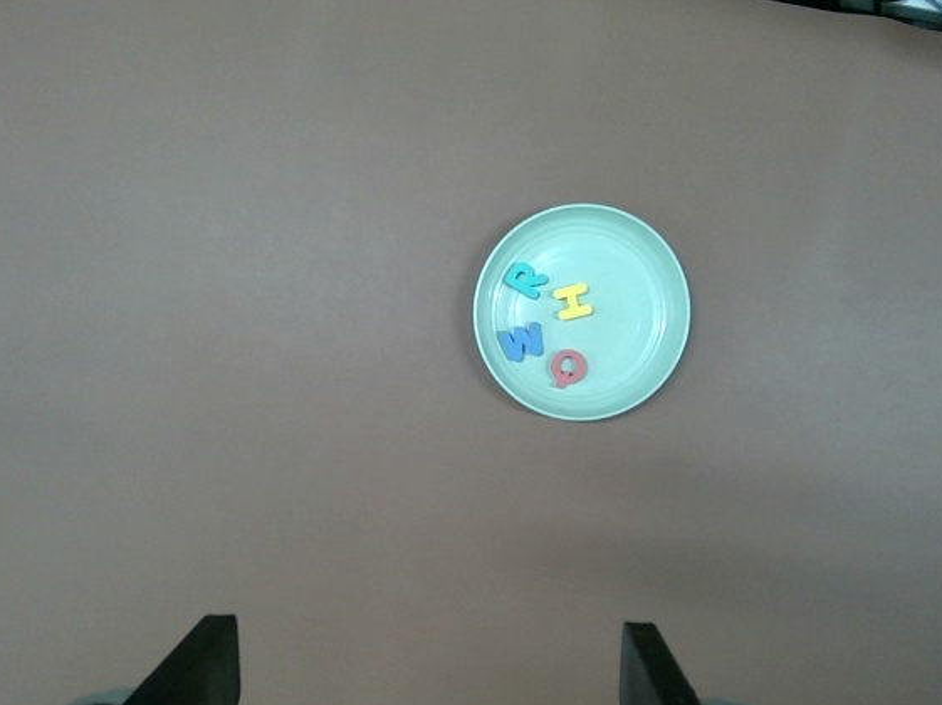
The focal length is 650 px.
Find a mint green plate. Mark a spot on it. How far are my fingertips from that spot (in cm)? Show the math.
Where the fingertips would meet: pixel (431, 654), depth ≈ 16.4 cm
Mint green plate: pixel (628, 343), depth ≈ 62.2 cm
Forward = object depth - fingertip depth = 62.2 - 16.4 = 45.8 cm
Right of the fingertips ≈ 16.0 cm
Down from the fingertips ≈ -12.4 cm
Total distance = √(forward² + right² + down²) = √(45.8² + 16.0² + (-12.4)²) = 50.1 cm
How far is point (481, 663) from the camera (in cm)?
66.0
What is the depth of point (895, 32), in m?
0.60
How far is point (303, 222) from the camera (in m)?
0.63
